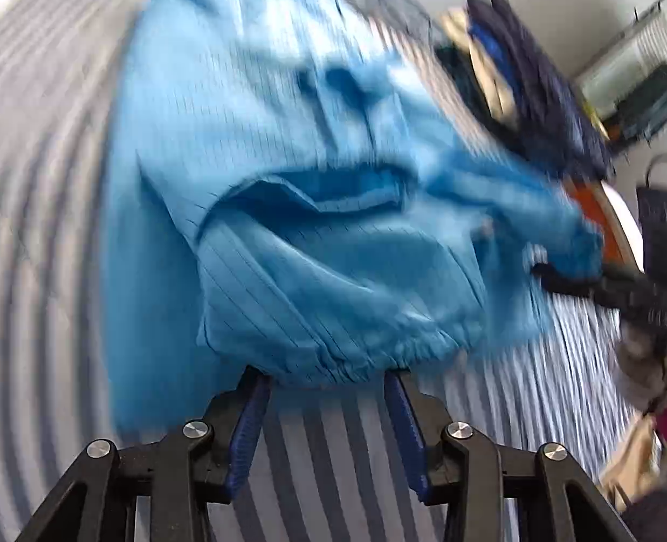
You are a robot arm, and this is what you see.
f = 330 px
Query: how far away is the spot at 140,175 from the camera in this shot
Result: 15.5 cm
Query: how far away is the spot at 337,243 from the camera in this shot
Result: 13.5 cm
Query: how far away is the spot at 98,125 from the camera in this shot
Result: 16.7 cm
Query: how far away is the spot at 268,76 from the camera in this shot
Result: 23.3 cm
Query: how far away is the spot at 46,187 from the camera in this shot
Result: 13.5 cm
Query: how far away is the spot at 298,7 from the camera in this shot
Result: 34.1 cm
